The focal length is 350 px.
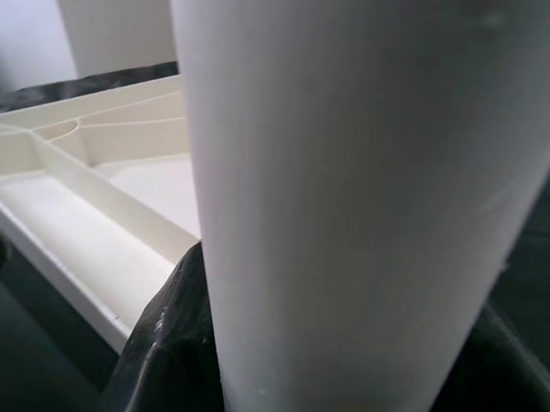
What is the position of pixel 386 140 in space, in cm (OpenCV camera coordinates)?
(1.4, -0.8, 4.4)

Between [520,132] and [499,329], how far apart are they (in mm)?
33

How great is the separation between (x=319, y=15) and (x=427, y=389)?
0.196 ft

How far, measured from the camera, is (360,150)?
0.04 m

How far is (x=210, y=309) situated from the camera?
0.06m

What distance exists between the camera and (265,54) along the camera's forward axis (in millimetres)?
43

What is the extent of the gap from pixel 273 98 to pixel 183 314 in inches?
1.51

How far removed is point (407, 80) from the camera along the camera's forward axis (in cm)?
4.0

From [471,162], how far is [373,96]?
0.65 inches

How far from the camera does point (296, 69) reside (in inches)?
1.66

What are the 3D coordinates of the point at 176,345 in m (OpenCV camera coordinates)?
(-0.015, 0.023, 0.055)

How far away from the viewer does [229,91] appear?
0.05 metres

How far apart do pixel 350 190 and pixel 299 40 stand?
0.02 metres

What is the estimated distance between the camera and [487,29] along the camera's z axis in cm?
3.8

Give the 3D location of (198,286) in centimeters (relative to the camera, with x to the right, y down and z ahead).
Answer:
(-1.4, 1.5, 6.2)

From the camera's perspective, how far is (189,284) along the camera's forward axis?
0.06 m

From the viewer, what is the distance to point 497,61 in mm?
40

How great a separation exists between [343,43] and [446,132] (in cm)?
1.7
